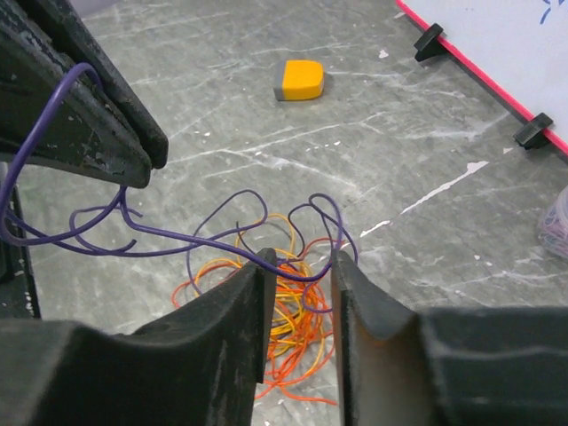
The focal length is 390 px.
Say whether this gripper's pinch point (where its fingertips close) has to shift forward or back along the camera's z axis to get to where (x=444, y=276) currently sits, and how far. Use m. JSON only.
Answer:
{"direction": "forward", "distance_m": 0.162}

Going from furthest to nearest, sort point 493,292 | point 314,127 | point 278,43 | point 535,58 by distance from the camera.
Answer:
1. point 278,43
2. point 314,127
3. point 535,58
4. point 493,292

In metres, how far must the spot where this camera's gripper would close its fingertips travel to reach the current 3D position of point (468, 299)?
0.212

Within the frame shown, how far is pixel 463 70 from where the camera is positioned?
1.329ft

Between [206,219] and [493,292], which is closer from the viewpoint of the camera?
[493,292]

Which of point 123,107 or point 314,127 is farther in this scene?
point 314,127

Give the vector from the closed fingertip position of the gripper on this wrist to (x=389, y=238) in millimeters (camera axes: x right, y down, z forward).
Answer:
(86, 4, 187)

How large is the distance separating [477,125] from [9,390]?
414mm

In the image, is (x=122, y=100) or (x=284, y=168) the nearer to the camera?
(x=122, y=100)

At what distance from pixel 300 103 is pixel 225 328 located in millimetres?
381

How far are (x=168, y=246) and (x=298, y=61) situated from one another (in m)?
0.241

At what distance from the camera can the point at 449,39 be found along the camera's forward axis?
1.264 feet

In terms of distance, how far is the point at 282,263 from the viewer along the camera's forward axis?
34.3 cm

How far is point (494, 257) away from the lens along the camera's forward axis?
1.015 feet

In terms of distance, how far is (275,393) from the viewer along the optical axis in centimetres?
29.8

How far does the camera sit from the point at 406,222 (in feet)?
1.113

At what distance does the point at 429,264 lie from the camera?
0.318 meters

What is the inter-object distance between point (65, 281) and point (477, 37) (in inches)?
18.19

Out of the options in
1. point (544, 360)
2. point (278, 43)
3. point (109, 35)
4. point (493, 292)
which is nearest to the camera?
point (544, 360)

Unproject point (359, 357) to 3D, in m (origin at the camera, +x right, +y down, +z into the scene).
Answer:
(0.010, 0.020, 0.052)

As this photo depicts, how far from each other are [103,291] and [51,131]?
11.59 inches

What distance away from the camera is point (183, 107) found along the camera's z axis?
17.99 inches

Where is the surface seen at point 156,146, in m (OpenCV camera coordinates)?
(-0.038, -0.020, 0.120)

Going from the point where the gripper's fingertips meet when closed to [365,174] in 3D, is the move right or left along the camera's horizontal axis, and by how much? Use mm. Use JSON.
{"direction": "right", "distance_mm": 72}

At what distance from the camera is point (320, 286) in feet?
1.074

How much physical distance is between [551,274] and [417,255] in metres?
0.108

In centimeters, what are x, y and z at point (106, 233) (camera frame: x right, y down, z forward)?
(-17.5, 2.1, 39.6)
